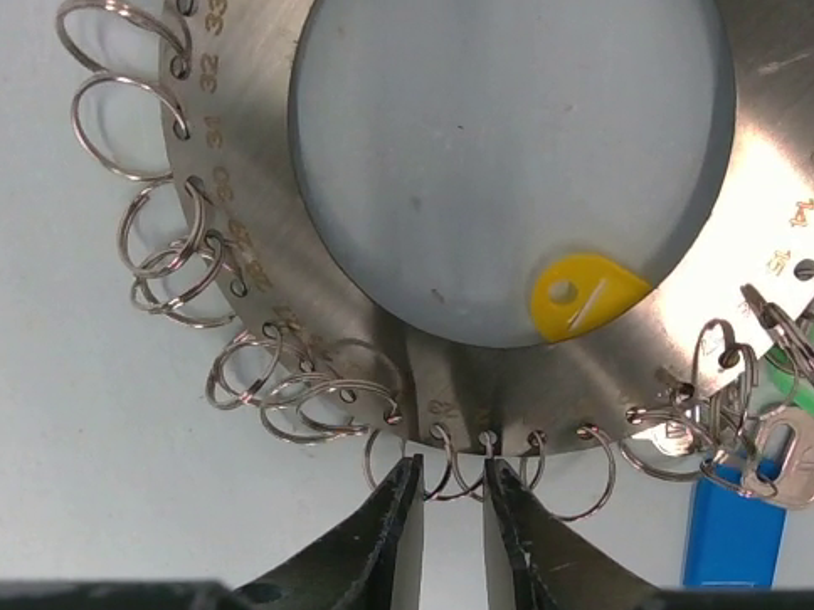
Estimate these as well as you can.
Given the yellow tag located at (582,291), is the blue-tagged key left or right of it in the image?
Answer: right
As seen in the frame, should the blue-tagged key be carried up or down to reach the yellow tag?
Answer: up
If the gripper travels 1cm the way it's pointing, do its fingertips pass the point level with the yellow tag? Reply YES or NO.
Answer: NO
